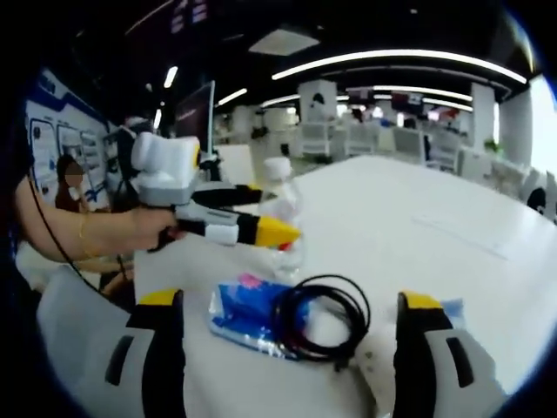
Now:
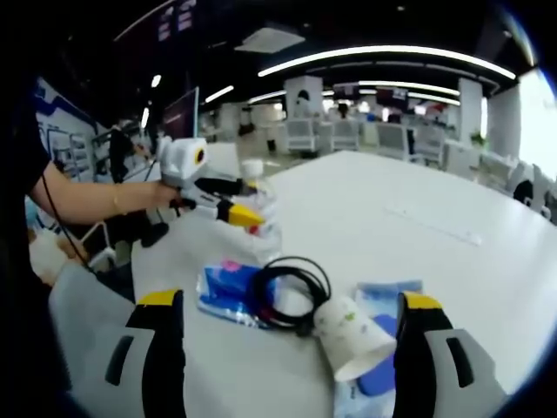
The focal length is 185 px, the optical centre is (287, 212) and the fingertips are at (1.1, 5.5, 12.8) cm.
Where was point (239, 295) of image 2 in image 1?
[261, 318]
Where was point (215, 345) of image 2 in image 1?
[232, 376]
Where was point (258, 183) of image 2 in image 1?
[288, 185]
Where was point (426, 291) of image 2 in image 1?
[464, 309]
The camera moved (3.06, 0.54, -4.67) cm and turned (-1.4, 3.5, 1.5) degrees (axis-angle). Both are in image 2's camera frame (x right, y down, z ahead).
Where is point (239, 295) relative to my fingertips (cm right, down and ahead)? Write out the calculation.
Match in image 1: (261, 318)
Lens distortion: too large to triangulate
Depth by eye ≈ 24.7 cm
Right of the camera ≈ -7.0 cm
Down from the camera ≈ 12.4 cm
Offset = (right, down, depth) - fingertips = (-7.0, 12.4, 24.7) - (1.1, 5.5, 12.8) = (-8.1, 6.9, 11.9) cm
Between the fingers? no
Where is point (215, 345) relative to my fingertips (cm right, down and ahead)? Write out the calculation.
Match in image 1: (232, 376)
Lens distortion: too large to triangulate
Depth by eye ≈ 18.5 cm
Right of the camera ≈ -9.6 cm
Down from the camera ≈ 17.8 cm
Offset = (right, down, depth) - fingertips = (-9.6, 17.8, 18.5) - (1.1, 5.5, 12.8) = (-10.7, 12.3, 5.7) cm
Between the fingers? no
